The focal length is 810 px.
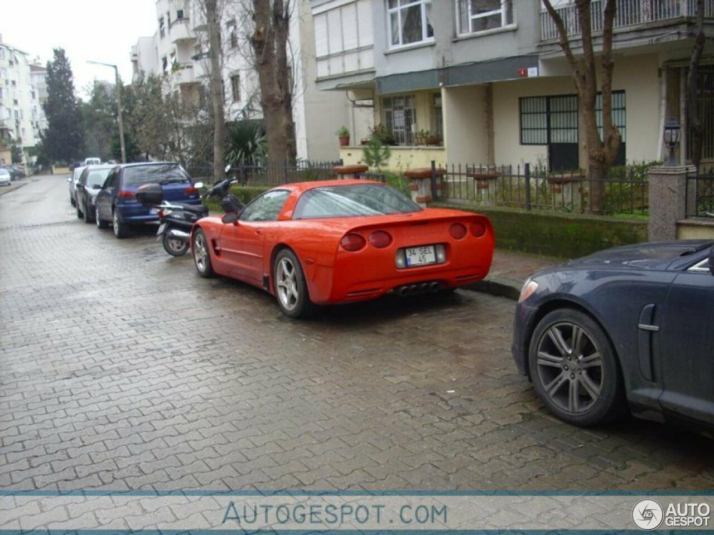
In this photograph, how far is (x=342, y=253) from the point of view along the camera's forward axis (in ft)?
24.6

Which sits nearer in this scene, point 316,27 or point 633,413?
point 633,413

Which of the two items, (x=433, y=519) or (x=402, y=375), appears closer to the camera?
(x=433, y=519)

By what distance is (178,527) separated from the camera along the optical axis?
3957mm

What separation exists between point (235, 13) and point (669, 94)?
23500mm

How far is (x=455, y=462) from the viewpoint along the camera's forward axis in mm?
4551

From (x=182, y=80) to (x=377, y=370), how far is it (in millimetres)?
48689

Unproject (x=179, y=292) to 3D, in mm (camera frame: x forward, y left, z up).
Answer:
(10445, 2302, -329)

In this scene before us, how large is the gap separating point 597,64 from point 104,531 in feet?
55.7

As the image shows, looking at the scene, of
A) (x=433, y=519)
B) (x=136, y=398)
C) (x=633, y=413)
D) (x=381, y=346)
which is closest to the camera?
(x=433, y=519)

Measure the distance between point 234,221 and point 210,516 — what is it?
6.06 metres

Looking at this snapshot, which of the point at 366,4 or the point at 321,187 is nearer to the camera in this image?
the point at 321,187

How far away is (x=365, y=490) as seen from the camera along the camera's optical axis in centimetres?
425

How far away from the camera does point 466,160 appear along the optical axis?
77.2 feet

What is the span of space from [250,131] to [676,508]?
23.8 meters

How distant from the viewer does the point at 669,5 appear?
1591 cm

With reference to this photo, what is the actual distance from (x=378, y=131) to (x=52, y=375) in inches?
845

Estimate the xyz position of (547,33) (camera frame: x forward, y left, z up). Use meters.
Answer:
(19.44, -4.59, 5.64)

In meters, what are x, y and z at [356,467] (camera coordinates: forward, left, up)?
(4.54, 0.00, -1.13)

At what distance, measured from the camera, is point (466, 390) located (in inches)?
229

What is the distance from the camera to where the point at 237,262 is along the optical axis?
32.1 ft

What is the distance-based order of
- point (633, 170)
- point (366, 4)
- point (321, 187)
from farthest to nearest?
point (366, 4) → point (633, 170) → point (321, 187)

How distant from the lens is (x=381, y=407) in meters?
5.55
